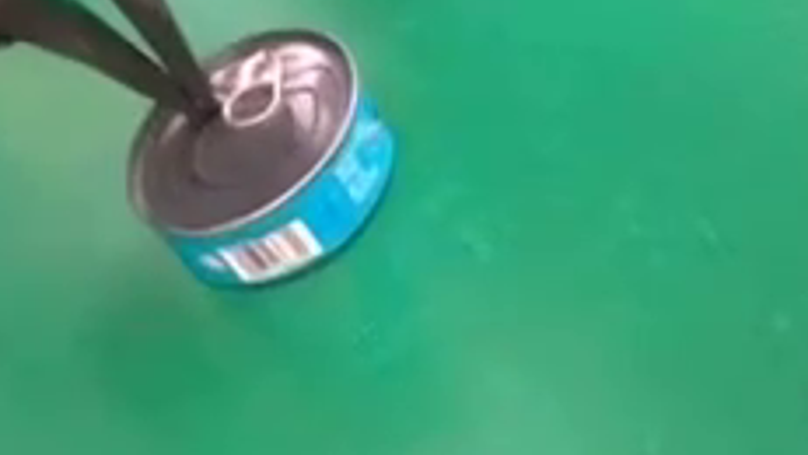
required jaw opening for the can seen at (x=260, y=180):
8.0 cm
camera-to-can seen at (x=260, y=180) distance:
35.2 cm
